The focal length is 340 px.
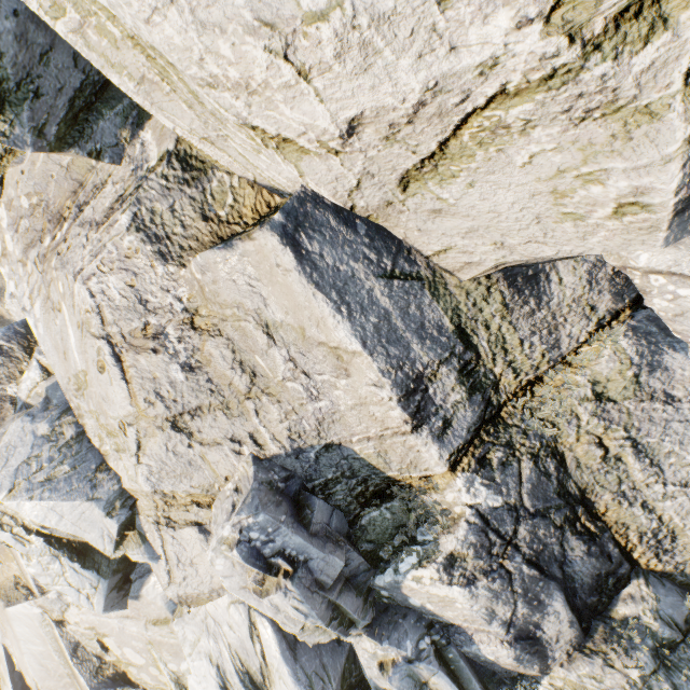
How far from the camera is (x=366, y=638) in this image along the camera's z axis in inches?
296

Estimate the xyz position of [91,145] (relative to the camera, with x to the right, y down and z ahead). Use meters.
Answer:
(-4.76, -3.75, 6.46)

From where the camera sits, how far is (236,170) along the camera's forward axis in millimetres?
5945

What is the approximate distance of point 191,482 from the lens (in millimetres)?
7984

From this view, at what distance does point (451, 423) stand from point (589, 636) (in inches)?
225

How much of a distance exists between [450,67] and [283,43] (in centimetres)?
166

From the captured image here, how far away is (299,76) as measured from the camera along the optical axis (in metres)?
3.63

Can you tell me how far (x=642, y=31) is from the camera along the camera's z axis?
2572 mm

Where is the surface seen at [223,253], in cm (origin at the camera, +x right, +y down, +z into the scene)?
(-207, -156, 590)

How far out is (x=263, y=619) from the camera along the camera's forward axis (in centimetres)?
820

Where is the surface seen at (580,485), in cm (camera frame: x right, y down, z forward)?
(462, 276, 677)

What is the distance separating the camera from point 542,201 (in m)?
4.05

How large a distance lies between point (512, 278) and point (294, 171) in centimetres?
390

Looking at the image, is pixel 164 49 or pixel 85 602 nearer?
pixel 164 49

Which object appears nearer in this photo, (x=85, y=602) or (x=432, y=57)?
(x=432, y=57)

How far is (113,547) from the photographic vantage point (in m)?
8.98

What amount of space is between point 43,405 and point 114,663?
29.6ft

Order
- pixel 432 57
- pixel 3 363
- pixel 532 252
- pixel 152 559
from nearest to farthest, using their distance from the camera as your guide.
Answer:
1. pixel 432 57
2. pixel 532 252
3. pixel 152 559
4. pixel 3 363

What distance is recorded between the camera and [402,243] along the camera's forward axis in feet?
18.6

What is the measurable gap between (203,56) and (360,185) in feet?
7.52

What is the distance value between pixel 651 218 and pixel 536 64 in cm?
201

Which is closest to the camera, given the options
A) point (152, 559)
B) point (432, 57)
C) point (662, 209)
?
point (432, 57)

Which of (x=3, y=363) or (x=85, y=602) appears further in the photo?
(x=3, y=363)
